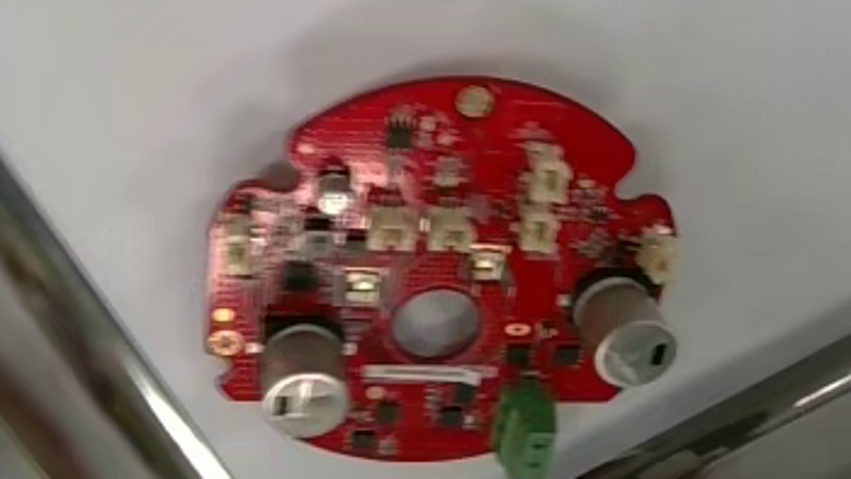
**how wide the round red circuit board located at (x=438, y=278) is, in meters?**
0.086 m.

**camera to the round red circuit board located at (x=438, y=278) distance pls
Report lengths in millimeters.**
185 mm.

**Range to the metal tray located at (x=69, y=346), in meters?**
0.183 m.

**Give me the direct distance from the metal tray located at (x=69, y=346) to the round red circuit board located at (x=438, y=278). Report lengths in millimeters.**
72 mm.

